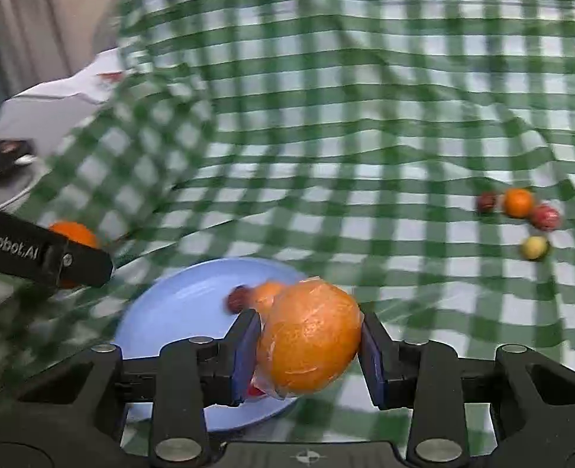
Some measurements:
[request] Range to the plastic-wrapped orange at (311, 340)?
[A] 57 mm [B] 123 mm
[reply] B
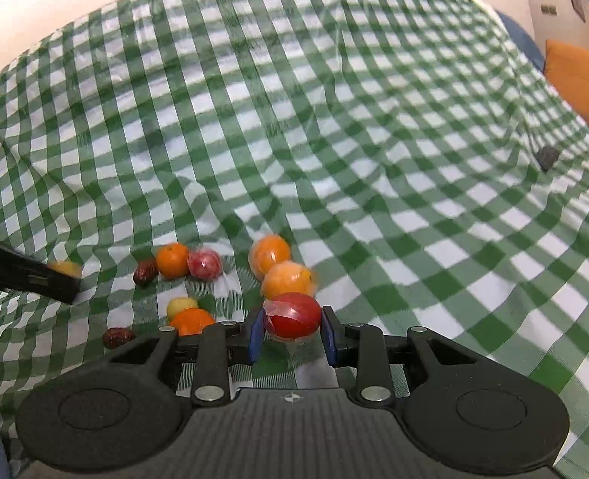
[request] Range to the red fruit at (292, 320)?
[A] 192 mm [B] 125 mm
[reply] B
